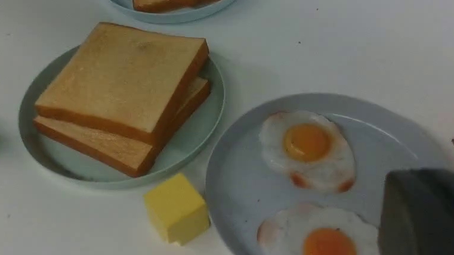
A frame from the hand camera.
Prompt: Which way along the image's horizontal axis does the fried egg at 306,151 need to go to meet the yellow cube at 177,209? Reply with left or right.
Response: left

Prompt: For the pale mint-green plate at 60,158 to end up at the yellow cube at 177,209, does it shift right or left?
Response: right

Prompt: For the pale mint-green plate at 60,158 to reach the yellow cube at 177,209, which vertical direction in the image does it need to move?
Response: down

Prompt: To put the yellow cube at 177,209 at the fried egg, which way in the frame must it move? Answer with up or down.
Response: up

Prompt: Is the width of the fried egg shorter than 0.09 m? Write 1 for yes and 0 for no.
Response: 1

